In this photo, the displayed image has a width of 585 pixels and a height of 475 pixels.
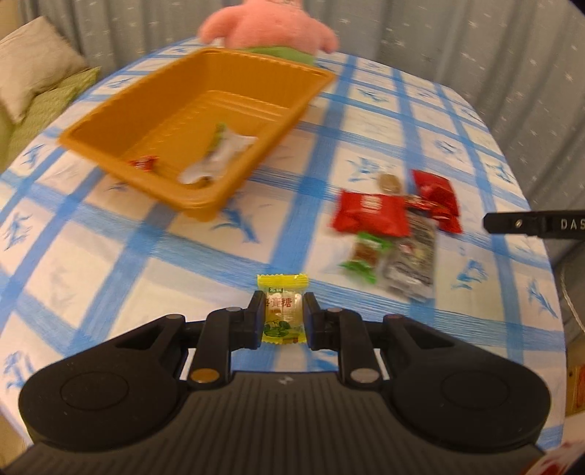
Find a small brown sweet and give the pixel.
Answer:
(390, 182)

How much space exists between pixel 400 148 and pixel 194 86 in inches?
11.94

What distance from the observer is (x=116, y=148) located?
264mm

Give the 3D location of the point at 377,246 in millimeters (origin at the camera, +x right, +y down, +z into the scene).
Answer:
(75, 12, 212)

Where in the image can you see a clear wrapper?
(219, 156)

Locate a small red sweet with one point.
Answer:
[143, 162]

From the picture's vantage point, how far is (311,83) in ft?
1.043

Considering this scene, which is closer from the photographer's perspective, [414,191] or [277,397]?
[277,397]

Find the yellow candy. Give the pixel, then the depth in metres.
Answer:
(283,311), 0.144 metres

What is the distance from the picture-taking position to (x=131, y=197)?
0.777ft

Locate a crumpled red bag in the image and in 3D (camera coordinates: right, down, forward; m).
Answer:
[437, 199], at (0.156, -0.033, 0.250)

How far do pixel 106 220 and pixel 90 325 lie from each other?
0.339ft

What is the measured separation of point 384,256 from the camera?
206 millimetres

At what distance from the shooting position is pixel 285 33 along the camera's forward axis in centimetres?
33.1

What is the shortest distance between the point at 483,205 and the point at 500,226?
140mm

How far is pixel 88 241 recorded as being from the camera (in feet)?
0.664

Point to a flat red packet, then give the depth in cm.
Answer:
[371, 214], 22.0 cm

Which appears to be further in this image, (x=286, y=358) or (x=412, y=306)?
(x=412, y=306)

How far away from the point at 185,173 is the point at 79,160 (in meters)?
0.184

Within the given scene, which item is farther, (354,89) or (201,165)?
(354,89)

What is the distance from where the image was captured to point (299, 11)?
13.09 inches

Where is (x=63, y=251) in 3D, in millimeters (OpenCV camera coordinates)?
(-207, 19, 192)

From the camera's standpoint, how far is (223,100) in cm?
35.6
